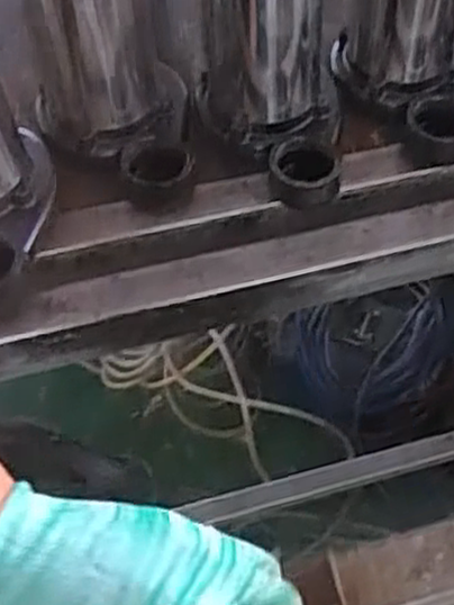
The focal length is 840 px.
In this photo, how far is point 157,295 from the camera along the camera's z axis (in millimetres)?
617

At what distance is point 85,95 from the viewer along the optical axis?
71.5 cm

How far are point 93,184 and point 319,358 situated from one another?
0.752 meters

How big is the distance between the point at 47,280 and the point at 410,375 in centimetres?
78.9

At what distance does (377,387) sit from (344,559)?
0.801 metres

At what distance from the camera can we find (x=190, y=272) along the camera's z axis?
2.061ft

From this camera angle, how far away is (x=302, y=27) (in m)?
0.618

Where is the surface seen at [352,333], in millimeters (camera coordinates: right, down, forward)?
(197, 48, 1328)

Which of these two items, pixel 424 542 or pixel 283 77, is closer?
pixel 424 542

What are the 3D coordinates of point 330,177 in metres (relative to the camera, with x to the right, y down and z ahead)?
(0.079, -0.095, 0.633)

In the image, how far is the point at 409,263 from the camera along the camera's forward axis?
0.655 metres

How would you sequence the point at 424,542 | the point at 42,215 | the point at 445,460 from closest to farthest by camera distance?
the point at 424,542, the point at 42,215, the point at 445,460

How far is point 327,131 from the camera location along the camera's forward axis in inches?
26.17

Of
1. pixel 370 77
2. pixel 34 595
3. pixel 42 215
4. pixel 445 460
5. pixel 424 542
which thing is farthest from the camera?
pixel 445 460

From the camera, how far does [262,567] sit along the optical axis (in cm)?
37.7

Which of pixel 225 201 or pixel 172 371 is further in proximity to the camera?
pixel 172 371

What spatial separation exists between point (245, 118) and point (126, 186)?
0.106m

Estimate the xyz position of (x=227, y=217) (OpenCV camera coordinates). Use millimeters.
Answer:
(0, -66, 658)

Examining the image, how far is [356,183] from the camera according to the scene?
0.661m

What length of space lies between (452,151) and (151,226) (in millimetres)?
245

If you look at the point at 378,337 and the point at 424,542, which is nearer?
the point at 424,542

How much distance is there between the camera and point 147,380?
1.369 meters

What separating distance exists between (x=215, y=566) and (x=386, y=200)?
0.389m
